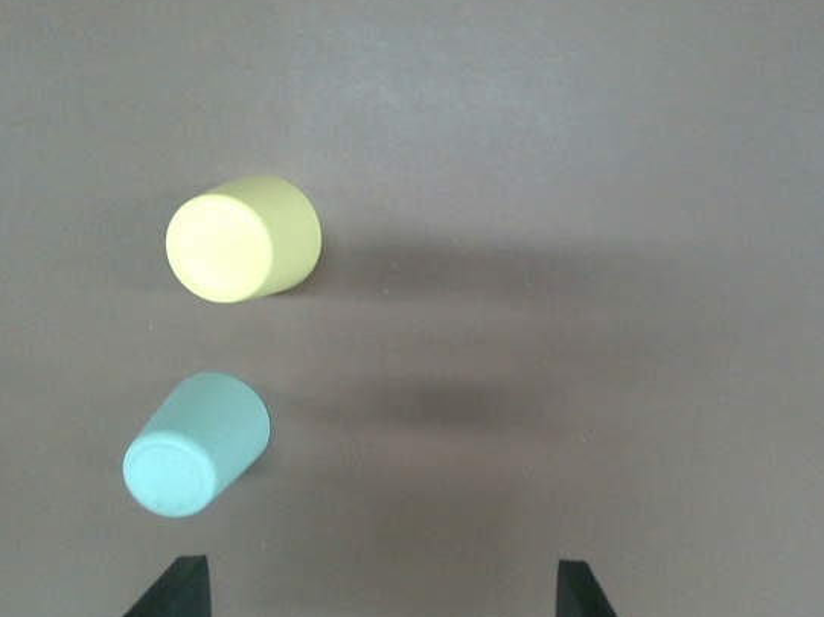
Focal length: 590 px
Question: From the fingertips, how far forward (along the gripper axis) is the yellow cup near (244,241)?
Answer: That'd be 6.0 inches.

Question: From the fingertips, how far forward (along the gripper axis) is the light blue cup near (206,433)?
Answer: That'd be 7.5 inches.

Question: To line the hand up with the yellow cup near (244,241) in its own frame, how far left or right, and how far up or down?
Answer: Shift 3.3 inches left and 4.1 inches up.

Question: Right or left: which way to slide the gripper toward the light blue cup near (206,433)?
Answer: Left!

